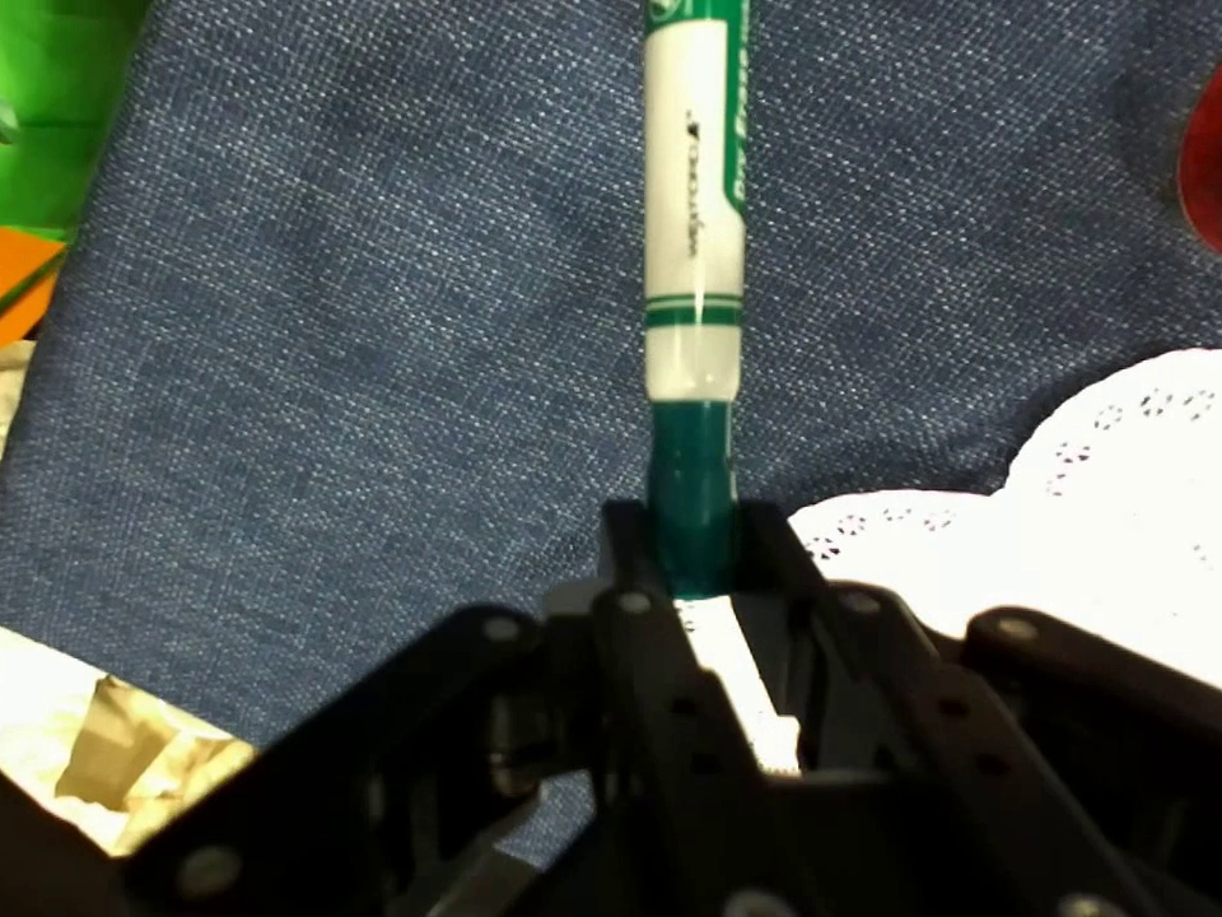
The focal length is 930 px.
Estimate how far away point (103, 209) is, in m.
0.336
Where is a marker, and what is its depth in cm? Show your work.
Pixel: (695, 49)
Edge pixels: (646, 299), (742, 299)
Size in the image = 742 - 646 = 96 px
Physical size ~ 1.6 cm
Depth = focal length * physical size / size in the image = 930 * 1.6 / 96 = 15.5 cm
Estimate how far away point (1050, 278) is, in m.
0.327
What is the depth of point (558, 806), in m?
0.481
